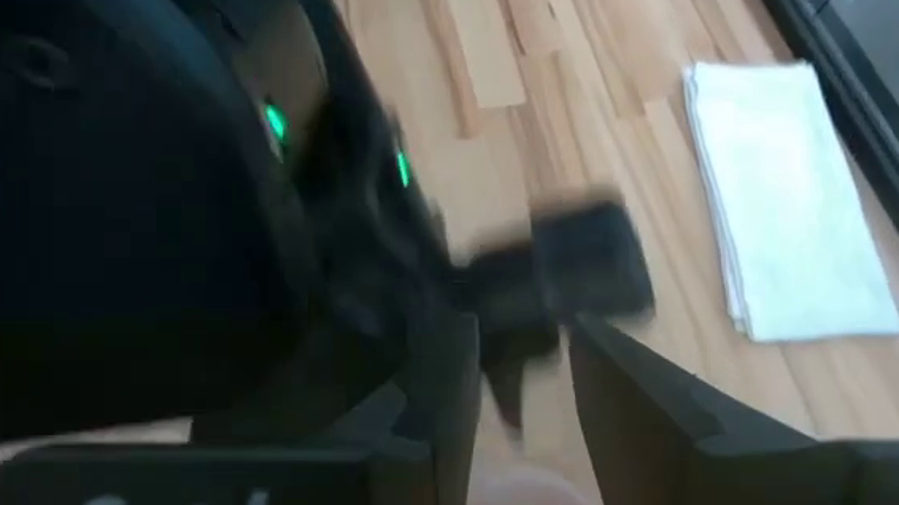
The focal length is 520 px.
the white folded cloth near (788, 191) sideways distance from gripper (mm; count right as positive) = 226
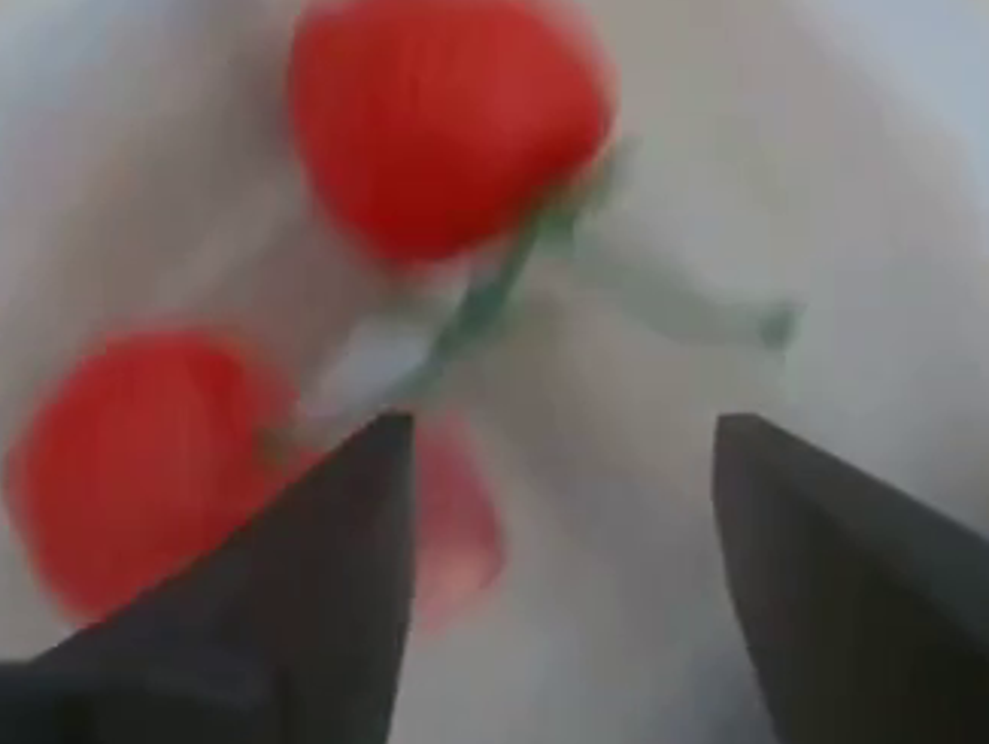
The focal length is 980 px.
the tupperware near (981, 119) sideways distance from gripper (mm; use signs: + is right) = 79
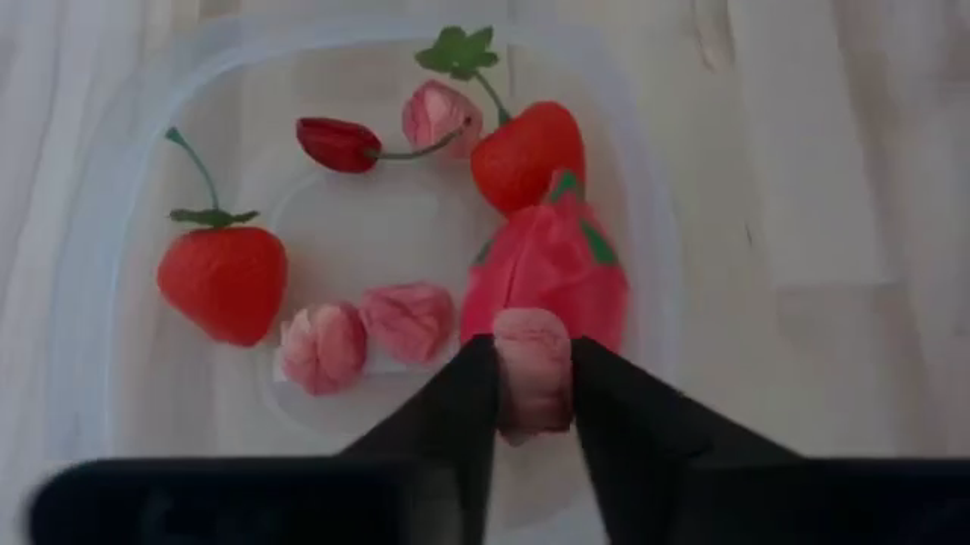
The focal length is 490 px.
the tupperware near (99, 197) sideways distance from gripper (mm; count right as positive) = -176
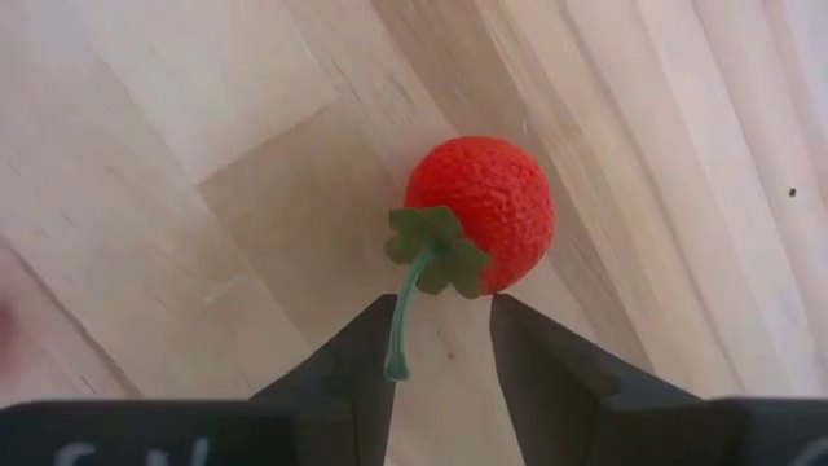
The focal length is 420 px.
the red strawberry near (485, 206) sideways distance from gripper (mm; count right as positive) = 6
